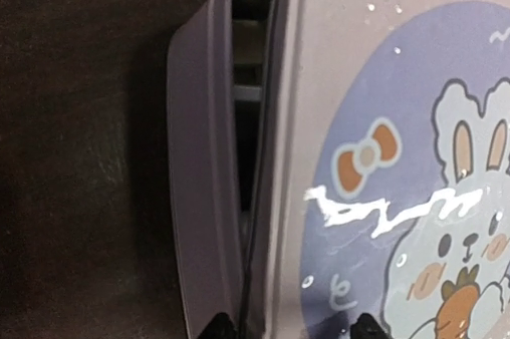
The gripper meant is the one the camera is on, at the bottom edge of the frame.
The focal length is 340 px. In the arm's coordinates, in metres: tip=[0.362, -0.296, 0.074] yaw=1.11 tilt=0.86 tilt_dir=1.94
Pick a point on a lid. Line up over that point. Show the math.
Lid: pixel (430, 113)
Where the gripper would land: (295, 329)
Offset right in the picture ≈ 0.022 m
Offset up in the picture ≈ 0.063 m
Picture right, in the arm's axes = (cos(yaw), sin(yaw)) = (cos(1.11), sin(1.11)) = (0.445, 0.896)
Picture up, in the arm's axes = (-sin(yaw), cos(yaw)) = (-0.896, 0.445)
Move = offset right × picture right + offset up × picture up = 0.022 × (0.445, 0.896) + 0.063 × (-0.896, 0.445) = (-0.047, 0.048) m
Goal = tip + move = (0.362, -0.296) + (-0.047, 0.048) = (0.315, -0.248) m
Distance to move = √((-0.047)² + 0.048²) = 0.067 m
Lined up to begin with (within 0.02 m)? 0.067 ≥ 0.02, so no
